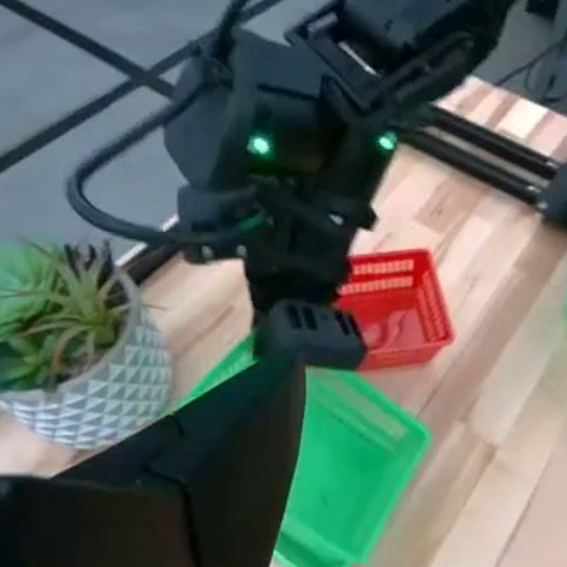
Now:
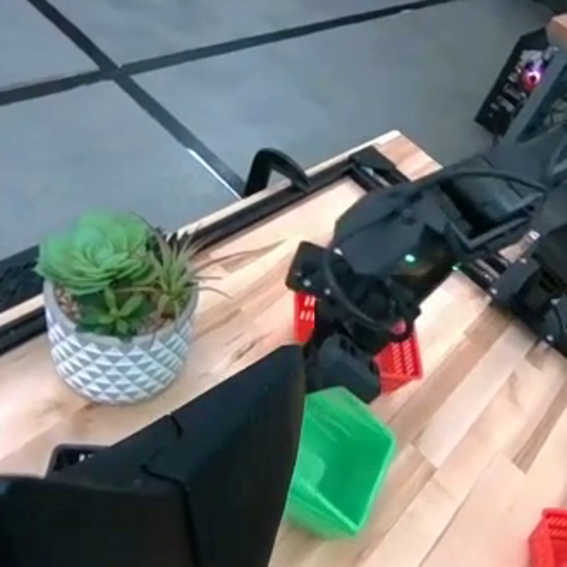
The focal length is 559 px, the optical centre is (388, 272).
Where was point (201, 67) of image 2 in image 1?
hidden
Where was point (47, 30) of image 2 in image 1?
[74, 56]
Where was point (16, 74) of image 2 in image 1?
[57, 108]
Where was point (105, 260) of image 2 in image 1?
[5, 302]
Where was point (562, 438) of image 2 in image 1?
out of view
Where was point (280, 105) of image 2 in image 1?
hidden
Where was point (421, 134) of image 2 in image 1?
hidden
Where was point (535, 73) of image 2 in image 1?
out of view
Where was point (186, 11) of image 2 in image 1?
out of view
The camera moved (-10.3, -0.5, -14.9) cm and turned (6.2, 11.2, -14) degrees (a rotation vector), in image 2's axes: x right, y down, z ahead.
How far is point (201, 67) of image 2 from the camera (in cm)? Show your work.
Same point in image 1: hidden, so can't triangulate
Depth ~ 251.8 cm
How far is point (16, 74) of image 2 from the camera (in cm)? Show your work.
Same point in image 1: (57, 108)
Lens distortion: too large to triangulate
Depth ~ 206.4 cm
